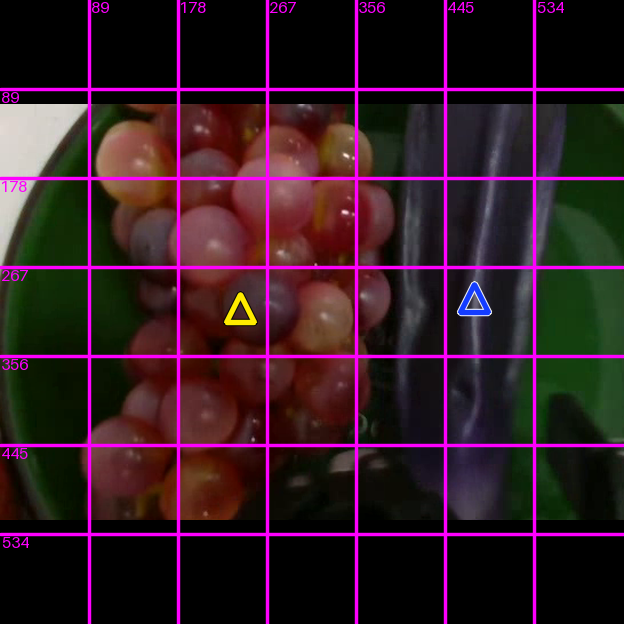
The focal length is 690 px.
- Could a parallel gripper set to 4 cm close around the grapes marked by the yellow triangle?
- yes
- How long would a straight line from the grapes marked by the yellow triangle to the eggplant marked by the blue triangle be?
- 6.3 cm
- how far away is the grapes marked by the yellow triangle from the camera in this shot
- 17.1 cm
